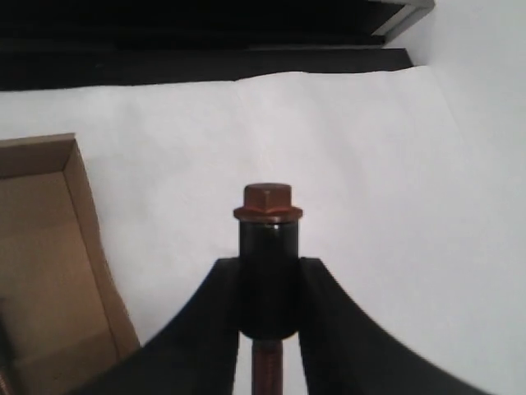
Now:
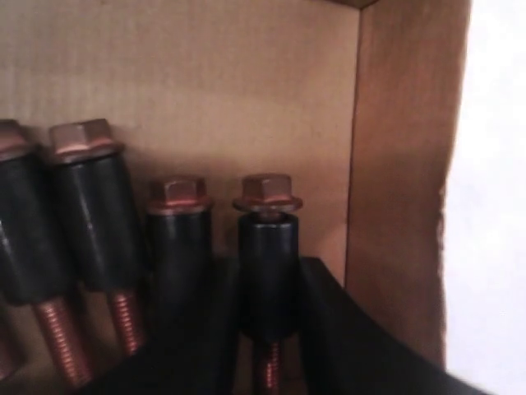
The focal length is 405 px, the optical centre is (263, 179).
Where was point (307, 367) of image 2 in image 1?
on the gripper
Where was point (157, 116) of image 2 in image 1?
out of view
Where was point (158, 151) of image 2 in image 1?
out of view
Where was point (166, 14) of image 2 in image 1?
out of view
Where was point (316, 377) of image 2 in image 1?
on the gripper
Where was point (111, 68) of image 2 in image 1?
out of view
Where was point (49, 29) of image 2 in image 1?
out of view
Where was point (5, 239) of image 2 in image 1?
out of view
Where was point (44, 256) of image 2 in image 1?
out of view
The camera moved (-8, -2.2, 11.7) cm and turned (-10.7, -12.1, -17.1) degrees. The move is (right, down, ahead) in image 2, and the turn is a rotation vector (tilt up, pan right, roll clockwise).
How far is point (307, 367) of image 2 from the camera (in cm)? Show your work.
In image 1: it moves with the camera, so can't triangulate
Depth by eye ≈ 10.1 cm
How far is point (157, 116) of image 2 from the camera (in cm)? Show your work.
In image 1: out of view, so can't triangulate
Depth by eye ≈ 12.6 cm
